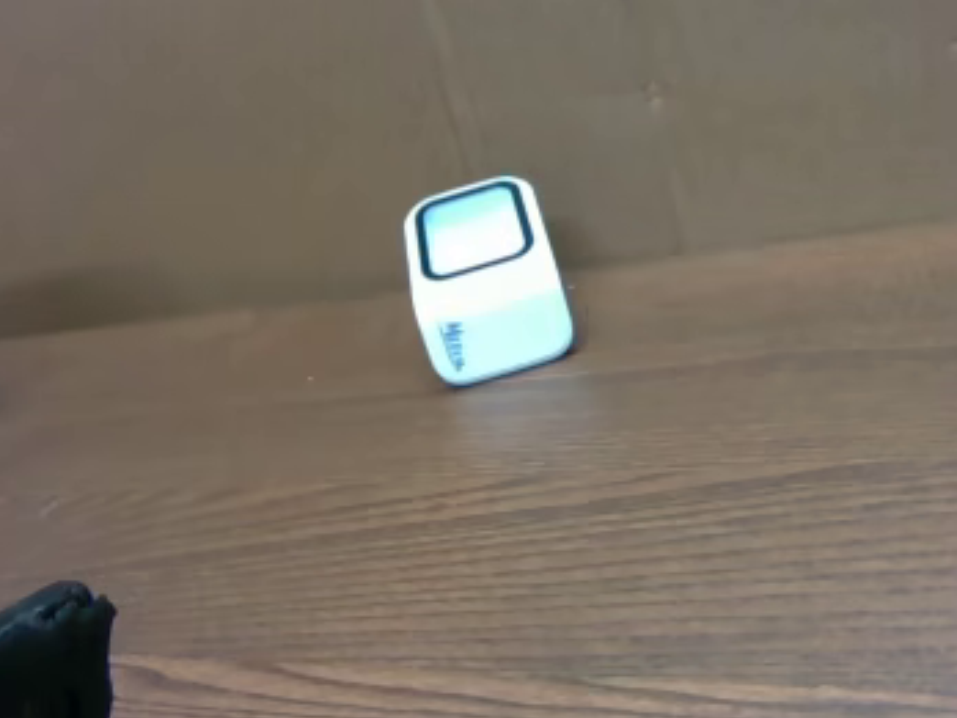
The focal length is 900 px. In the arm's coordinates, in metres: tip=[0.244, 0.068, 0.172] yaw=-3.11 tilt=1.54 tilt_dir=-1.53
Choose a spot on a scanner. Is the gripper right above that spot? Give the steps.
Scanner: pixel (490, 281)
Where the gripper would land: below the picture
Offset right in the picture ≈ -0.093 m
Offset up in the picture ≈ 0.415 m
Picture right, in the arm's axes = (cos(yaw), sin(yaw)) = (cos(-3.11), sin(-3.11)) = (-1.000, -0.032)
Picture up, in the arm's axes = (-sin(yaw), cos(yaw)) = (0.032, -1.000)
Move = offset right · picture right + offset up · picture up = -0.093 · (-1.000, -0.032) + 0.415 · (0.032, -1.000) = (0.106, -0.412) m
New position = tip + move = (0.244, 0.068) + (0.106, -0.412) = (0.350, -0.344) m
Distance to move = √(0.106² + (-0.412)²) = 0.425 m
Lined up (within 0.02 m)? 0.425 ≥ 0.02, so no
